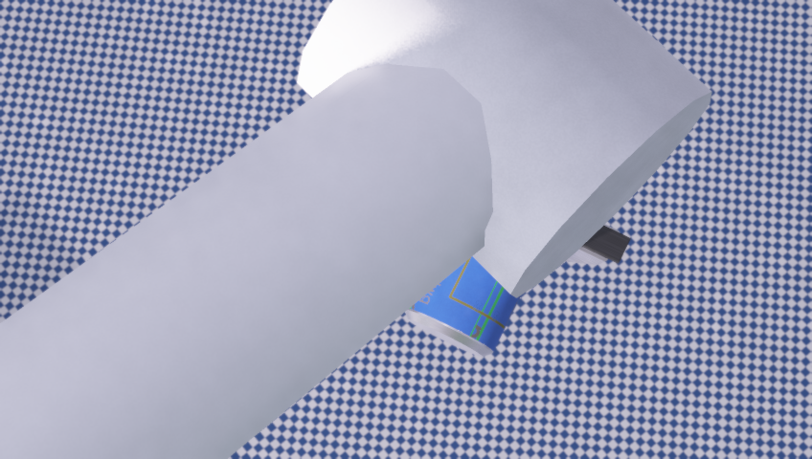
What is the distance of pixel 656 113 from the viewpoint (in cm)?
48.9

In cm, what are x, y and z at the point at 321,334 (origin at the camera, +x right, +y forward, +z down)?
(-2.6, 46.7, 3.2)

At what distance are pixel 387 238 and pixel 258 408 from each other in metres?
0.066

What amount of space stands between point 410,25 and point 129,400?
0.155m

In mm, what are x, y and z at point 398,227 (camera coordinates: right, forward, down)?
(-2, 476, -1)

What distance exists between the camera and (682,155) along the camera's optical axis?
1.968m

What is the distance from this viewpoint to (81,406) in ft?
1.405

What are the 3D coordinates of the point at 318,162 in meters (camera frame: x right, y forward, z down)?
(-0.027, 0.474, -0.021)

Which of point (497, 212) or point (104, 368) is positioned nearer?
point (104, 368)

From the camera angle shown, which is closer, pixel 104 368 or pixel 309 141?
pixel 104 368

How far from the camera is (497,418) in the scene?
6.156 ft

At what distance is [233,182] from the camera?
18.63 inches

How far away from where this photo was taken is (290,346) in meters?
0.460

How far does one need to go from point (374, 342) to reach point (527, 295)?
7.90 inches

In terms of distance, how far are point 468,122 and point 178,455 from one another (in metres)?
0.140

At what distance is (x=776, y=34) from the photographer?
201.3 centimetres

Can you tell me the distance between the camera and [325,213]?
18.36 inches

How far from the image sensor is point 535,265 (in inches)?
20.20

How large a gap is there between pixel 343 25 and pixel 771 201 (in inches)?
60.07

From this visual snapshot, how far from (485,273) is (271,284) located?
352 mm
